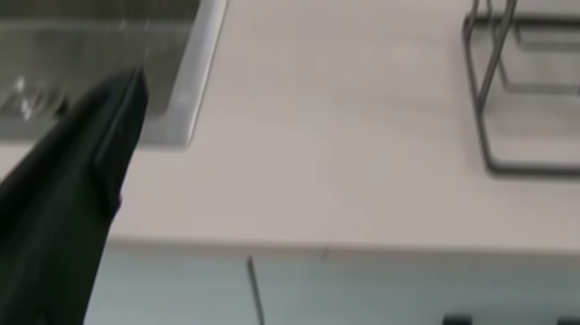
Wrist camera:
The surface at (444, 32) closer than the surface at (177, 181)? nope
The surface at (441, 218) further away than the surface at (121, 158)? yep
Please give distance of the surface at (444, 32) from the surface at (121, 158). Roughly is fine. 35 centimeters
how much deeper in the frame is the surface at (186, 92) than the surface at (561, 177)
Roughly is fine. 7 centimeters
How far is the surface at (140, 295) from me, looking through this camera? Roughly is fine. 37 centimeters
